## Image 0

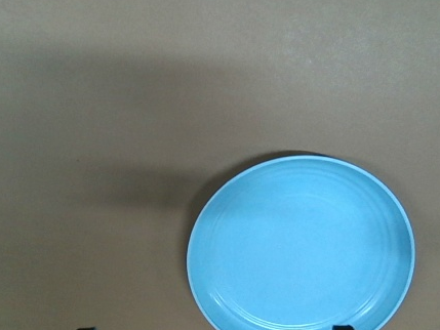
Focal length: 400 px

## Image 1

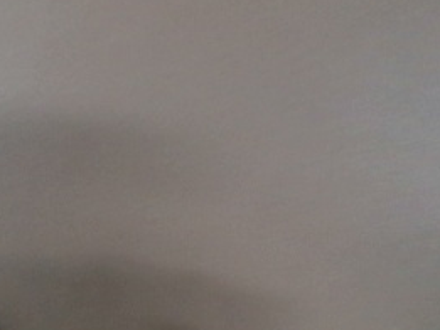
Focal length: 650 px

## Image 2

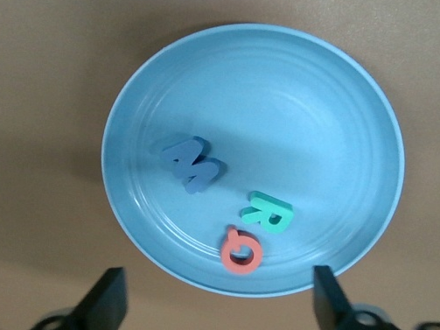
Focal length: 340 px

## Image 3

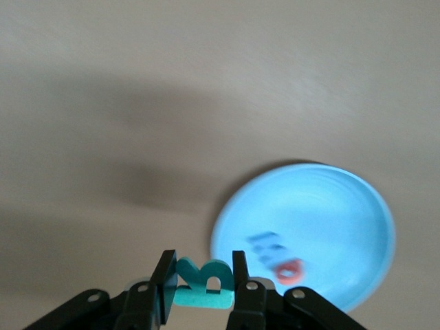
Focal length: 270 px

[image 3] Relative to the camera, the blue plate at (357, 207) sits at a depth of 29.6 cm.
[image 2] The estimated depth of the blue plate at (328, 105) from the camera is 21.3 cm.
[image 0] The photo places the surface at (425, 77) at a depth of 31.4 cm.
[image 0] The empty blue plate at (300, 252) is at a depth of 35.3 cm.
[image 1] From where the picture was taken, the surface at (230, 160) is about 24.1 cm away.
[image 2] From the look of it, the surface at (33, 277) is 31.3 cm from the camera.
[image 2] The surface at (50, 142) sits 25.4 cm from the camera.
